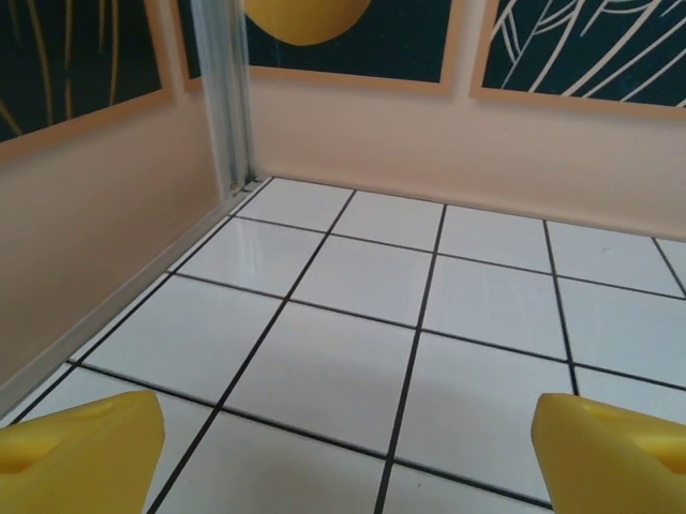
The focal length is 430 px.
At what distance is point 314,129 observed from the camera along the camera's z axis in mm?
504

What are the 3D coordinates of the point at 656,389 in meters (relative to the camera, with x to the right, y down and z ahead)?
(0.194, 0.080, 0.258)

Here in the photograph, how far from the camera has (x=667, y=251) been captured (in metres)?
0.39

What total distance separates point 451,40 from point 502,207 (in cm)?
18.8

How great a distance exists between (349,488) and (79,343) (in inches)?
7.85

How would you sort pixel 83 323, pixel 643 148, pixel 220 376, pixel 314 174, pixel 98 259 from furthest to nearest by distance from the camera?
pixel 314 174 > pixel 643 148 > pixel 98 259 > pixel 83 323 > pixel 220 376

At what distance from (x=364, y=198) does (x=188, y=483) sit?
0.32 meters

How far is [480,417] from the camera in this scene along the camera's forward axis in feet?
0.79

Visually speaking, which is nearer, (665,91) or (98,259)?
(98,259)

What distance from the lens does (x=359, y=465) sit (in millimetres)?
215

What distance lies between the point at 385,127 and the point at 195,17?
228mm

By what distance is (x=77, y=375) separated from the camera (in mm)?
256

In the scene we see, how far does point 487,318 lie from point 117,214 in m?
0.32

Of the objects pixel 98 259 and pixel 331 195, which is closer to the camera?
pixel 98 259

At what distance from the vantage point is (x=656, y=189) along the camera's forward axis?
1.399 ft

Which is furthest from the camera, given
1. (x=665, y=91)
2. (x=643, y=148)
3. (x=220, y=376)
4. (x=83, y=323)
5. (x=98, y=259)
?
(x=643, y=148)

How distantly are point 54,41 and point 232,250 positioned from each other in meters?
0.20

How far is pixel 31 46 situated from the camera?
28.4cm

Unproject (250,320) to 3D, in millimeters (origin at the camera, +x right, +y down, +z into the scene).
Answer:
(-64, 43, 300)

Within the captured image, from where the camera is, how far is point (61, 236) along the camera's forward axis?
321 mm

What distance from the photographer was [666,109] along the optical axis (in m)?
0.39

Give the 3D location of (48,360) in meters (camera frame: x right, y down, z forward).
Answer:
(-0.185, 0.064, 0.266)

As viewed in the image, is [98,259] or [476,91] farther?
[476,91]
